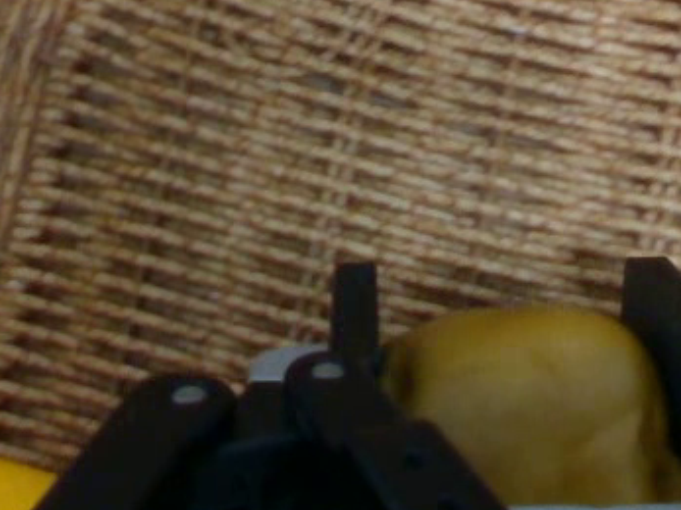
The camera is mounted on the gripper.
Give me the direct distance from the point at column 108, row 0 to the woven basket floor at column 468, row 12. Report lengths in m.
0.071 m.
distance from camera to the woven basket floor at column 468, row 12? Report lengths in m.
0.225 m.
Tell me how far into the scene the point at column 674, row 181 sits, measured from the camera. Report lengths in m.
0.218 m.
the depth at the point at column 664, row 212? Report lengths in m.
0.217 m.
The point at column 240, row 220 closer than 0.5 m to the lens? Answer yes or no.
Yes.
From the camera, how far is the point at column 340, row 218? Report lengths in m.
0.225 m.
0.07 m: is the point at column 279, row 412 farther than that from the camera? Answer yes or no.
Yes.
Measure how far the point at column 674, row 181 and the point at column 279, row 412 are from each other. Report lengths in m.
0.103 m.
